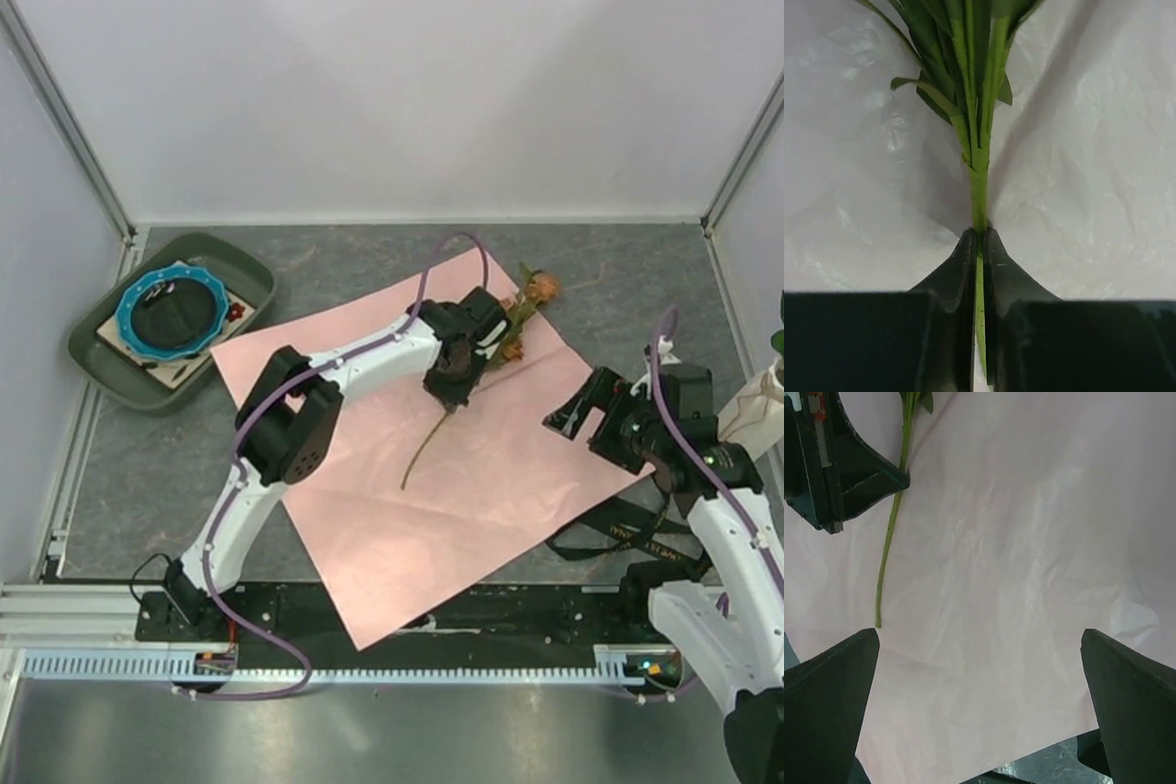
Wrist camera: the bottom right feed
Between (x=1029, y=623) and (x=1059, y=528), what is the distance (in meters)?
0.081

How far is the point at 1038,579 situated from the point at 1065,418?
0.107m

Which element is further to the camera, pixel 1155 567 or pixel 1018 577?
pixel 1018 577

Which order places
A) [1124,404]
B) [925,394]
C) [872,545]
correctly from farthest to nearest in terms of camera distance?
1. [872,545]
2. [925,394]
3. [1124,404]

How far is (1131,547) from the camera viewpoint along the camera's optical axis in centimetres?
21.5

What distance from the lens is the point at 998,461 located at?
10.37 inches

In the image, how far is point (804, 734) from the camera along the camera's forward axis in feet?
0.291

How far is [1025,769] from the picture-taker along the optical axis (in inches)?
12.56

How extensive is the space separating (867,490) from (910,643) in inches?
6.26

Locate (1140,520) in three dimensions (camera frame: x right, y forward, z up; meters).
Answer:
(0.094, 0.210, 0.040)

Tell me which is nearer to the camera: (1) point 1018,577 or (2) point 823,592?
(1) point 1018,577

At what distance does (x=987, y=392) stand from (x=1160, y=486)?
142 millimetres

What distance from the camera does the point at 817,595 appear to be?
45.8 cm

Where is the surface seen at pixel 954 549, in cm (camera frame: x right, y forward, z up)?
(-2.2, 30.9, 3.3)

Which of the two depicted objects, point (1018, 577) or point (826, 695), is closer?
point (826, 695)

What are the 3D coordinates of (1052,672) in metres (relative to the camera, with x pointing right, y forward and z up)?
(0.057, 0.282, -0.066)

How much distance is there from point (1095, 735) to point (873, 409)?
1.117 ft

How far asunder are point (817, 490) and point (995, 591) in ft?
0.479

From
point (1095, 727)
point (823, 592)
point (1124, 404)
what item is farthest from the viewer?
point (823, 592)

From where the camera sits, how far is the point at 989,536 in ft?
0.923

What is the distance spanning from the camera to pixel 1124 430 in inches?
8.06

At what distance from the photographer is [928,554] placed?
33.0 cm

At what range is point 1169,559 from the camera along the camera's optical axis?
0.206 m
